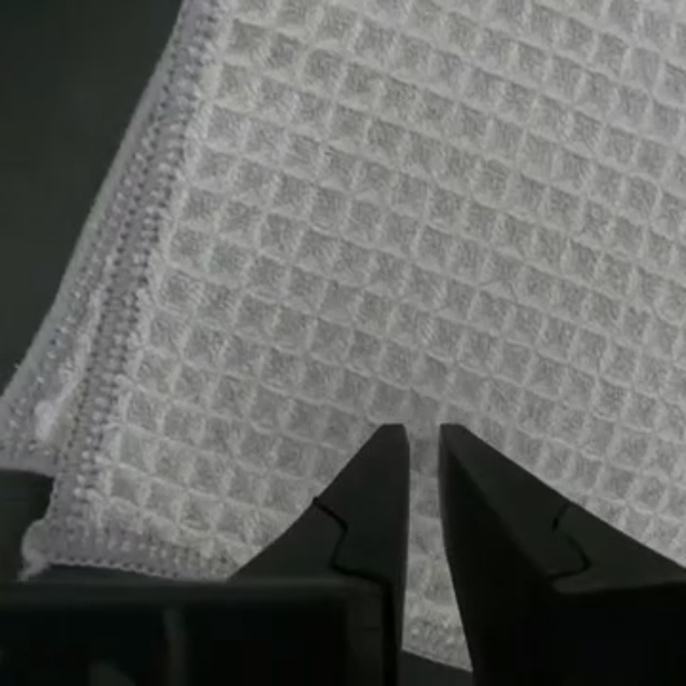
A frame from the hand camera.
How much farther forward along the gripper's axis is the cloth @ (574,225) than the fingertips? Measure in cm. roughly 3 cm
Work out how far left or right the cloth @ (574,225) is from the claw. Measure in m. right: 0.03 m
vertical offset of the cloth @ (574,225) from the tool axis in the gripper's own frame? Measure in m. up: 0.04 m
